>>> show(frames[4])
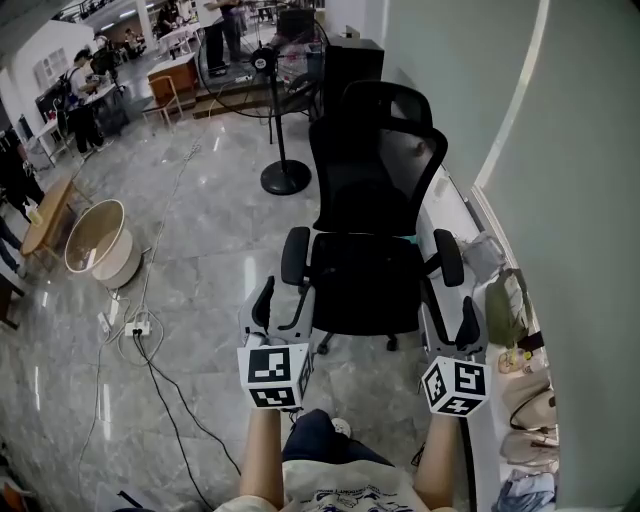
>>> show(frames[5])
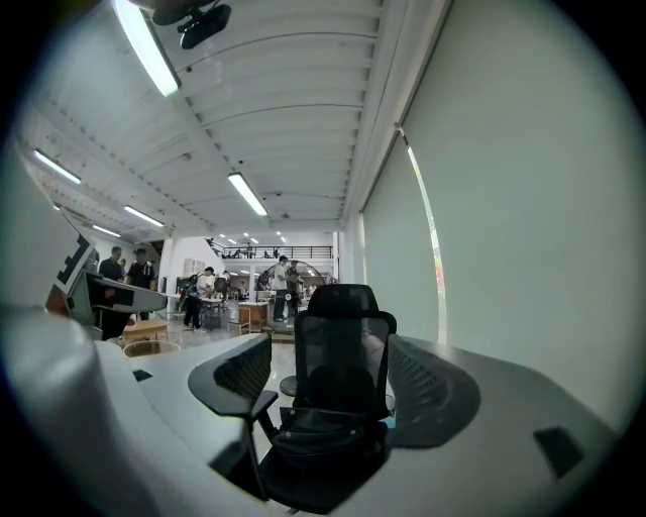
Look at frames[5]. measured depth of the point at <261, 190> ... 2.68 meters
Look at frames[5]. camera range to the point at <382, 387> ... 0.58 meters
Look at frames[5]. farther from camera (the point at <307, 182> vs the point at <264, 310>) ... the point at <264, 310>
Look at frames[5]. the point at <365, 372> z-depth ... 0.64 meters
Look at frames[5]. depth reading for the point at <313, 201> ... 3.15 meters
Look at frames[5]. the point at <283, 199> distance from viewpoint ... 3.04 meters
